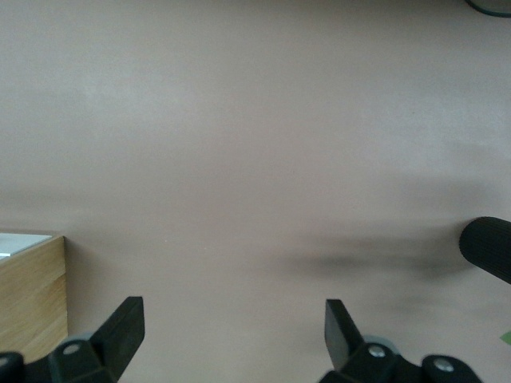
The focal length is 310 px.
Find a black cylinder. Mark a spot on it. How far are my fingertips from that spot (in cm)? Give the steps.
Where the fingertips would meet: pixel (237, 305), depth ≈ 16.4 cm
Black cylinder: pixel (485, 239), depth ≈ 53.1 cm
Ahead = object depth - fingertip depth = 53.1 - 16.4 = 36.7 cm
Right of the fingertips ≈ 40.6 cm
Down from the fingertips ≈ 2.2 cm
Total distance = √(ahead² + right² + down²) = √(36.7² + 40.6² + 2.2²) = 54.8 cm
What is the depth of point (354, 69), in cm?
54.0
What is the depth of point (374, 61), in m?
0.54
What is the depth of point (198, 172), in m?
0.57
